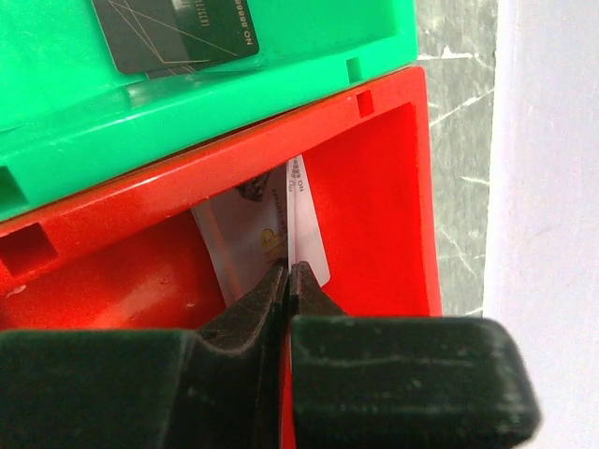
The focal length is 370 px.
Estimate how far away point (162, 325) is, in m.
0.159
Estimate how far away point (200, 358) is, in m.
0.036
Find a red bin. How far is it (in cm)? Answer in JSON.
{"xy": [188, 179], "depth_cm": 7.6}
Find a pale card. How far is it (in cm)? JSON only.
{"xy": [309, 238], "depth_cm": 19.1}
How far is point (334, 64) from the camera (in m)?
0.100
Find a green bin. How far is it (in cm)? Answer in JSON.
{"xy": [141, 123], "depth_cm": 6.9}
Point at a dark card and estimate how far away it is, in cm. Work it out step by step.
Position in the image: (179, 32)
Edges: (105, 38), (255, 38)
Span in the image = 255 - 105 = 150 px
Real span ≈ 6.1 cm
Depth = focal length × real span / span in the image = 370 × 6.1 / 150 = 15.0 cm
